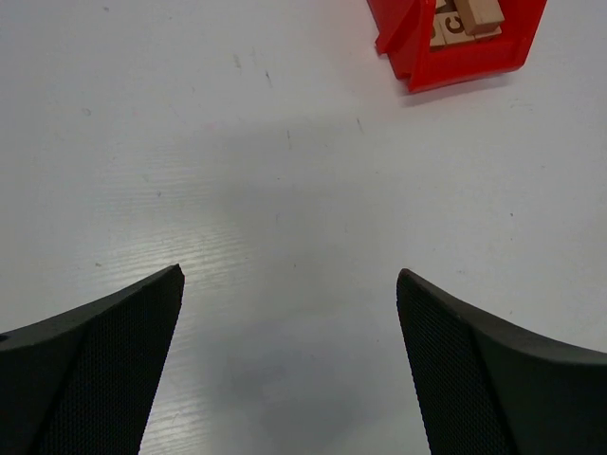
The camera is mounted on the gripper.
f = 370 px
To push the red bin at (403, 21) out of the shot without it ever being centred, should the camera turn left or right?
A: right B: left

B

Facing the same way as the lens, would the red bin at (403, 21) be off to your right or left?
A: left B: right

B

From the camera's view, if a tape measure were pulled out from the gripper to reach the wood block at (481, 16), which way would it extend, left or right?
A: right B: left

A

